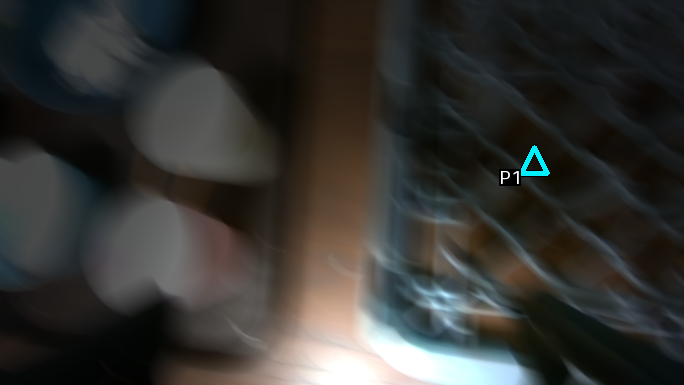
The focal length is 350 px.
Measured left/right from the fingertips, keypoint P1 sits 14.1 cm right.
